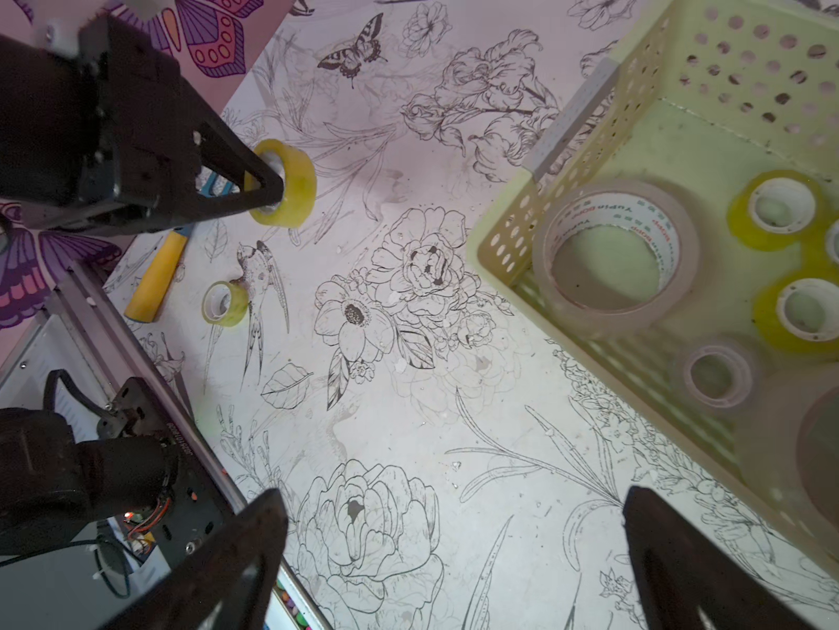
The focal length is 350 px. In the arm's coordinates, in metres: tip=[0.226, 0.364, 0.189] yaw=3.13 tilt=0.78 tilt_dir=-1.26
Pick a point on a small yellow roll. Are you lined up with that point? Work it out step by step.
Small yellow roll: pixel (778, 211)
Spot straight below the gripper: (530, 449)
Gap right in the picture ≈ 0.173 m
Gap up in the picture ≈ 0.149 m
Picture right, in the arm's axes = (cos(yaw), sin(yaw)) = (cos(3.13), sin(3.13)) = (-1.000, 0.012)
Picture up, in the arm's axes = (-sin(yaw), cos(yaw)) = (-0.012, -1.000)
Move = gap right · picture right + gap up · picture up = 0.173 · (-1.000, 0.012) + 0.149 · (-0.012, -1.000) = (-0.175, -0.147) m
Goal = tip + move = (0.226, 0.364) + (-0.175, -0.147) = (0.051, 0.217) m
Length of the move = √((-0.175)² + (-0.147)²) = 0.229 m
Lined up (within 0.02 m)? 0.229 ≥ 0.02, so no
